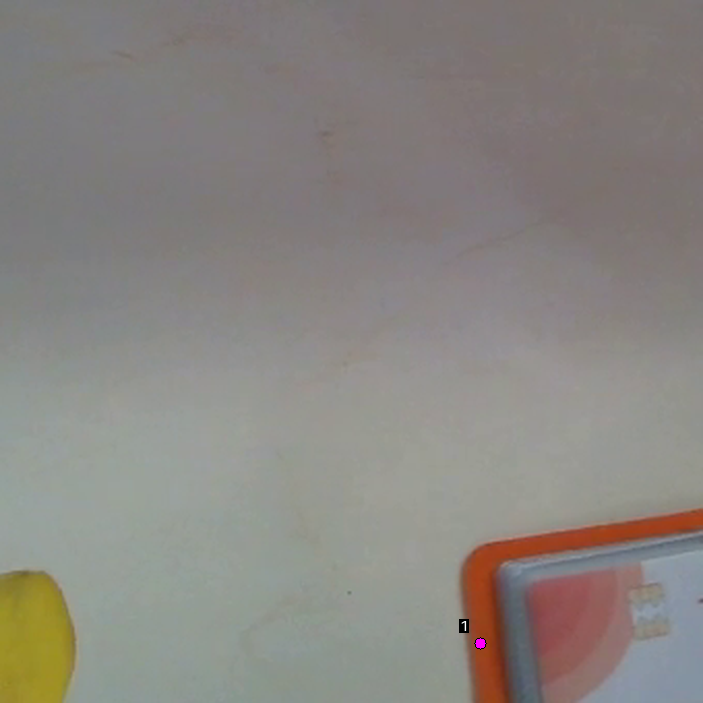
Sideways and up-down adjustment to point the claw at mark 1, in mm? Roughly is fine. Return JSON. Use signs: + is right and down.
{"right_mm": 3, "down_mm": 75}
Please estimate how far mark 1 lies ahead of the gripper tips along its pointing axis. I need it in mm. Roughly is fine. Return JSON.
{"estimate_mm": 63}
